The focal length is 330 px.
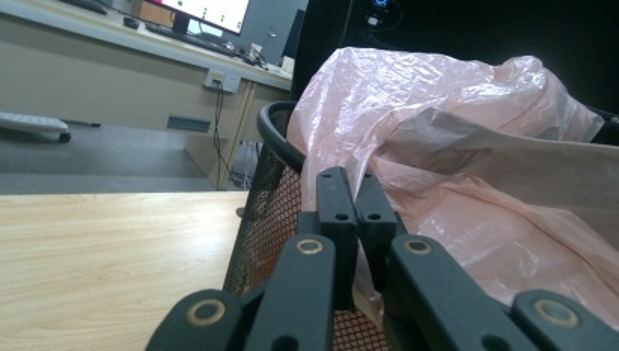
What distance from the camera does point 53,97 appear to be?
49.85 inches

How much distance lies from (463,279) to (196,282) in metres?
0.418

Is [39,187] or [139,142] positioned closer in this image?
[39,187]

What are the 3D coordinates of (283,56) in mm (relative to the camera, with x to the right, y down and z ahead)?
(-186, -862, 2370)

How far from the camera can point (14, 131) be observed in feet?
5.501

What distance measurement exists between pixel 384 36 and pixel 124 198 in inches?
54.27

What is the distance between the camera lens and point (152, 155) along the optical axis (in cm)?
199.9

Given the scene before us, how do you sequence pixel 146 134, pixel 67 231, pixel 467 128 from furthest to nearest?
1. pixel 146 134
2. pixel 67 231
3. pixel 467 128

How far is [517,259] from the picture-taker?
0.126 m

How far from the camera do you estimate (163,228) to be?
493 millimetres

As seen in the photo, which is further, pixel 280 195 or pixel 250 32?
pixel 250 32

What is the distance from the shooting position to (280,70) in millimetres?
2071

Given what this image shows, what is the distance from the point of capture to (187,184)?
1845 mm

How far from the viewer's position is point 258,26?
4.153 meters

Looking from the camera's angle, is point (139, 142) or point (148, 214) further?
point (139, 142)

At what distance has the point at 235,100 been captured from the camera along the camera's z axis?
1.703 meters

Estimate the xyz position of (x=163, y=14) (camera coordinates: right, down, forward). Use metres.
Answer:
(-0.781, -0.862, 1.741)

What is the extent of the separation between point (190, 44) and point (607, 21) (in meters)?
1.609

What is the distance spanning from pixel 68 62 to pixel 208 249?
47.09 inches

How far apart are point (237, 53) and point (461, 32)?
1.143 m

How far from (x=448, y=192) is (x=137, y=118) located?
62.62 inches

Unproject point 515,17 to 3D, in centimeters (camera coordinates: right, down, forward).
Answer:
(72.7, -55.8, 114.2)

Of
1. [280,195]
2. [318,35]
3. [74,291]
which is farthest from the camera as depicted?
[318,35]
